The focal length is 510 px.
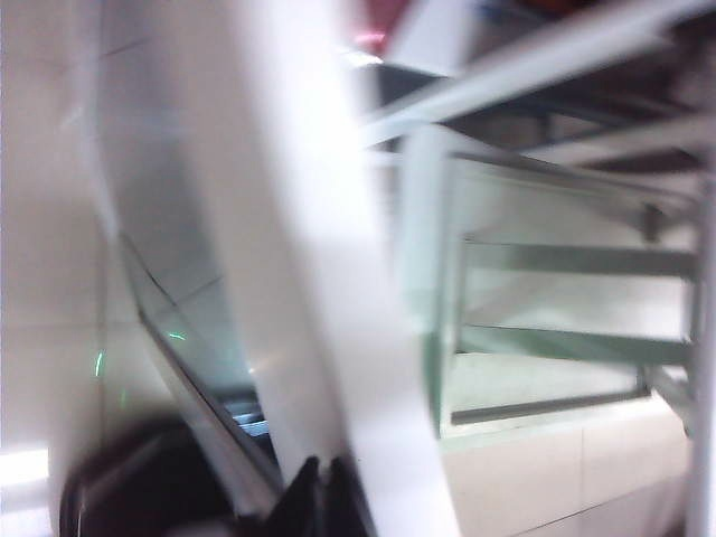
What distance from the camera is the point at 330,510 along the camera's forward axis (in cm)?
8.1

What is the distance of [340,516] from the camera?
0.261 feet
